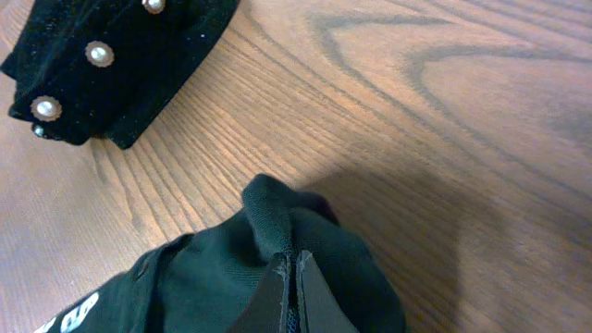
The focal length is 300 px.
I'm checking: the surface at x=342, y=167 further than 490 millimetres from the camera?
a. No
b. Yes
a
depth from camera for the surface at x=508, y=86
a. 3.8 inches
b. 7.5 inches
b
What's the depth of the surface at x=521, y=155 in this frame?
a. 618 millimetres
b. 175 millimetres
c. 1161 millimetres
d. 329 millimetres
b
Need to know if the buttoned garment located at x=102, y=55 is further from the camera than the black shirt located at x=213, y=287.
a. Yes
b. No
a
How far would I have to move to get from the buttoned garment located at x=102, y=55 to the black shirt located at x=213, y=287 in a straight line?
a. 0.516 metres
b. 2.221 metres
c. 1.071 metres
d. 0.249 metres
d
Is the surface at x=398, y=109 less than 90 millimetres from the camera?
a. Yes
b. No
b
